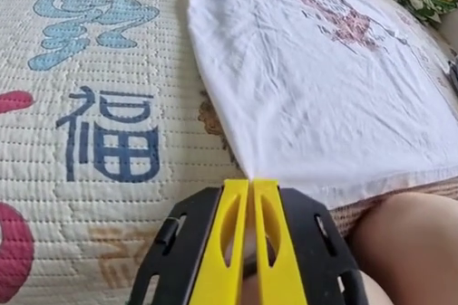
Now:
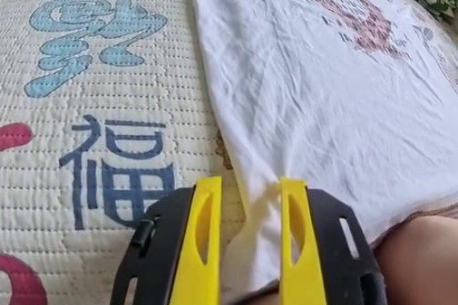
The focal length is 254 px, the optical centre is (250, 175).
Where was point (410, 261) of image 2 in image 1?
[386, 228]
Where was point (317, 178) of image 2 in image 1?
[292, 144]
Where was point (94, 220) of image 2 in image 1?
[84, 173]
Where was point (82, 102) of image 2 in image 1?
[79, 76]
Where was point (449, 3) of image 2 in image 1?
[435, 8]
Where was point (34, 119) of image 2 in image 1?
[36, 88]
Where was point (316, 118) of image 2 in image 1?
[291, 93]
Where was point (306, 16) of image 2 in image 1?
[287, 10]
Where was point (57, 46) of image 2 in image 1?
[58, 30]
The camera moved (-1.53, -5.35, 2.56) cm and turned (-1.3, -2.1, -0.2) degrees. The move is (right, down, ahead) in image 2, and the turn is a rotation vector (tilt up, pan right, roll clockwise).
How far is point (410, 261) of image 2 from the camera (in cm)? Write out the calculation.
Same point in image 1: (386, 228)
Lens distortion: too large to triangulate
Estimated depth ≈ 32.2 cm
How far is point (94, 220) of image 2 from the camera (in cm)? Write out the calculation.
Same point in image 1: (84, 173)
Lens distortion: too large to triangulate
Estimated depth ≈ 22.0 cm
